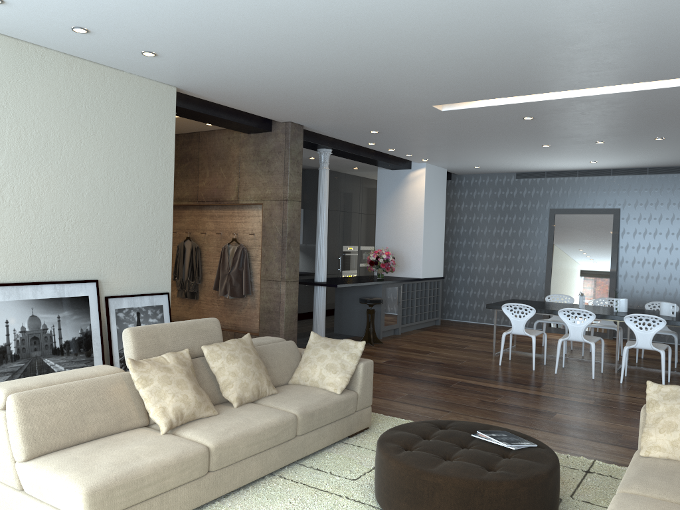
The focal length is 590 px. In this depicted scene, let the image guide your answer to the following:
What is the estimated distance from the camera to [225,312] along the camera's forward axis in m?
7.99

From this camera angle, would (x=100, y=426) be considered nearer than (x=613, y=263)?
Yes

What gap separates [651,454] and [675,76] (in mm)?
3218

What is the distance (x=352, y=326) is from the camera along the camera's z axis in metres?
9.73

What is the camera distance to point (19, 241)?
4.55 meters

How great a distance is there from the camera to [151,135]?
5.53 meters

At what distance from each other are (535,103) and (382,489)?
4248 millimetres

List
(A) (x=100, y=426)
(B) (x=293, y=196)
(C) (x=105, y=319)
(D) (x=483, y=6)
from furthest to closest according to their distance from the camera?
(B) (x=293, y=196)
(C) (x=105, y=319)
(D) (x=483, y=6)
(A) (x=100, y=426)

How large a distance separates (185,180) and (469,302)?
634 centimetres

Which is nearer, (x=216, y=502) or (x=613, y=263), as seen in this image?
(x=216, y=502)

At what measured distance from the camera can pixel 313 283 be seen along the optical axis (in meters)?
8.48

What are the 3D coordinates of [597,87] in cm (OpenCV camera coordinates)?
(243, -157, 554)

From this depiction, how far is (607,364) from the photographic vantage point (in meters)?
7.93

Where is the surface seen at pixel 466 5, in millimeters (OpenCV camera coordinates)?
(771, -1520, 3591)

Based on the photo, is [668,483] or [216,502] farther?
[216,502]

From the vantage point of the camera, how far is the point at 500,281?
38.0 feet

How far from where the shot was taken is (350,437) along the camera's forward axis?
4.56 metres

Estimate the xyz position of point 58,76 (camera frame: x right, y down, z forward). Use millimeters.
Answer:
(-2275, -1442, 4764)

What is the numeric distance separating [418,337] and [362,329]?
945mm

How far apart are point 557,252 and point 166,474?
9354mm

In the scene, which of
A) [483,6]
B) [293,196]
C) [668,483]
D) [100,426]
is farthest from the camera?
[293,196]

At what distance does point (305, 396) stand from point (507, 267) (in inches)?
316

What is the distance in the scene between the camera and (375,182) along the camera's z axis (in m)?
13.5
